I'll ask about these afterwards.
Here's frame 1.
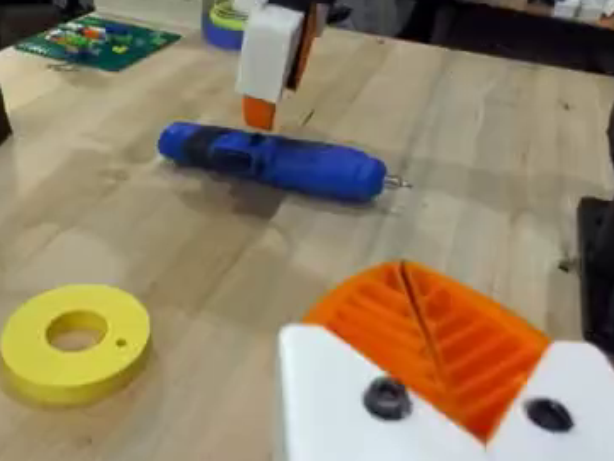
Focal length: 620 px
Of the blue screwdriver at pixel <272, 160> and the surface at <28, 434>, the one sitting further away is the blue screwdriver at pixel <272, 160>.
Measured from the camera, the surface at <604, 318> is 43.3 cm away.
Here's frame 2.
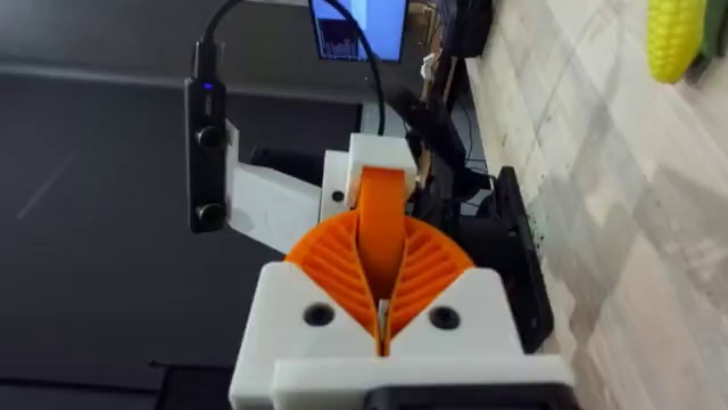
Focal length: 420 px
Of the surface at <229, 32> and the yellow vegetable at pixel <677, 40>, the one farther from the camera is the surface at <229, 32>.
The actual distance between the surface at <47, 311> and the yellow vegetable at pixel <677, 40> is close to 306.3 cm.
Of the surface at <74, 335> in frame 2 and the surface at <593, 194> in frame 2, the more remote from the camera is the surface at <74, 335> in frame 2.
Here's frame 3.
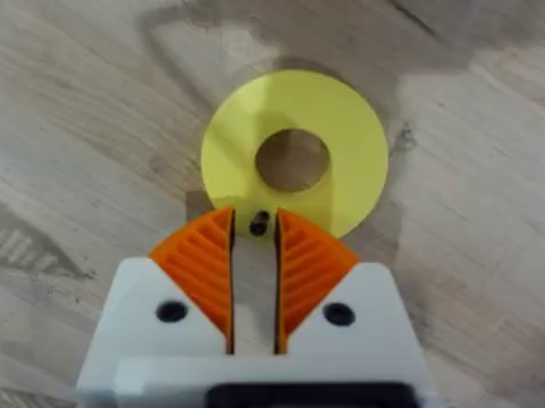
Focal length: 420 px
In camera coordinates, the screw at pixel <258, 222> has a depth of 20.4 cm.
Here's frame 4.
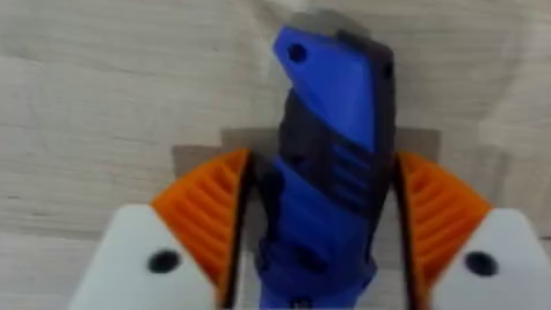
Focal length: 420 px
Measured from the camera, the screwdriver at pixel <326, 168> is 15.9 cm away.
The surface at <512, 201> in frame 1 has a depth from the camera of 58.4 cm.
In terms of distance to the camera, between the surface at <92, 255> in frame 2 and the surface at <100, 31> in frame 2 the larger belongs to the surface at <100, 31> in frame 2.
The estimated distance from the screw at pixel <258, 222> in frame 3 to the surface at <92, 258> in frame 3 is 10.6 cm.
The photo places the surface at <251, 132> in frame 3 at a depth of 19.3 cm.
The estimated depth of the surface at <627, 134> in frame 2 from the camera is 27.3 cm.
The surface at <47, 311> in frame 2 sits 240.0 cm from the camera.
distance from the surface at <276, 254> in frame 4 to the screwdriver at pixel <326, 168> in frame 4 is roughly 6.0 cm
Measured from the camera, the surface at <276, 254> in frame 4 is 19.9 cm away.
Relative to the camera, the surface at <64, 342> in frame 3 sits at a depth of 26.0 cm.
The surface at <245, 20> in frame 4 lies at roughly 17.2 cm from the camera.
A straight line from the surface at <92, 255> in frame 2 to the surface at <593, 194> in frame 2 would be 307.9 cm long.
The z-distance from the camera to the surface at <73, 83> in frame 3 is 20.0 cm.
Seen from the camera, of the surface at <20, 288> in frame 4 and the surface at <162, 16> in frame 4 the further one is the surface at <20, 288> in frame 4.
